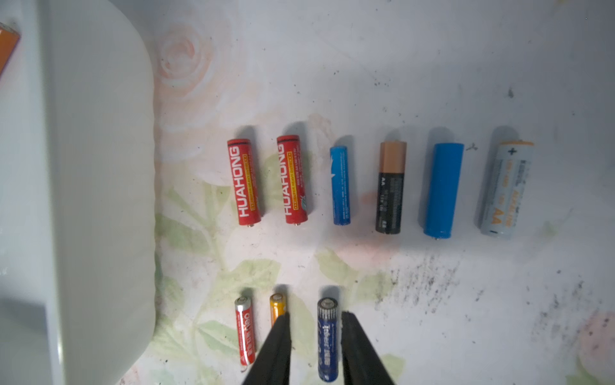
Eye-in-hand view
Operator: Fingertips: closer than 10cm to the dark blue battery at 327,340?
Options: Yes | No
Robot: Yes
